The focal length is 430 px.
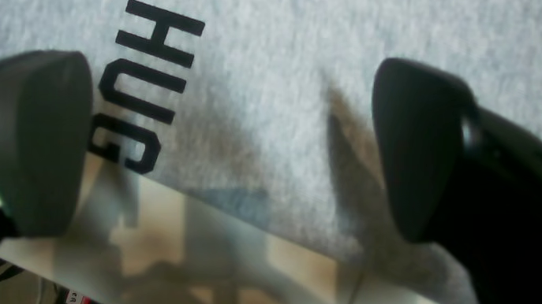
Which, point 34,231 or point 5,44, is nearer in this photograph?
point 34,231

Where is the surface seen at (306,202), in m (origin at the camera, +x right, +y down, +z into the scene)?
(0.014, 0.021, 0.188)

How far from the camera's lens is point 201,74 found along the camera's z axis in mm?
182

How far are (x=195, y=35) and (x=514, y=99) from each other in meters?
0.130

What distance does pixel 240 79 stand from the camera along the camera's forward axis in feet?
0.596

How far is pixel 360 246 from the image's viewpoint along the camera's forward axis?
0.189m

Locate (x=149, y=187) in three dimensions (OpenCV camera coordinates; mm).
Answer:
(-55, 16, 191)

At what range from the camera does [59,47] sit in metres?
0.183

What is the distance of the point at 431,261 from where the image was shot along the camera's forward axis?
0.186 metres

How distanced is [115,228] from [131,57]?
0.255 ft

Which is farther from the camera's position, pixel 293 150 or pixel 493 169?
pixel 293 150

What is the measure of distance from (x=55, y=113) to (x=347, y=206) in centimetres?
13.2

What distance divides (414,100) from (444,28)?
0.105 m

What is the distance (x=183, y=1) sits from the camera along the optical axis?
178 millimetres

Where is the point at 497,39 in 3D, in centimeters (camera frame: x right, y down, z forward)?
(8.8, -4.4, 17.5)

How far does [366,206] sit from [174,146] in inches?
3.35

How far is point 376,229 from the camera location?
0.613 feet

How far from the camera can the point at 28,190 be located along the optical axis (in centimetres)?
7.2

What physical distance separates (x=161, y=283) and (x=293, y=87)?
0.350ft

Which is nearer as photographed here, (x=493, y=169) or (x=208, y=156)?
(x=493, y=169)

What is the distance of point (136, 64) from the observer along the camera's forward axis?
0.601 ft
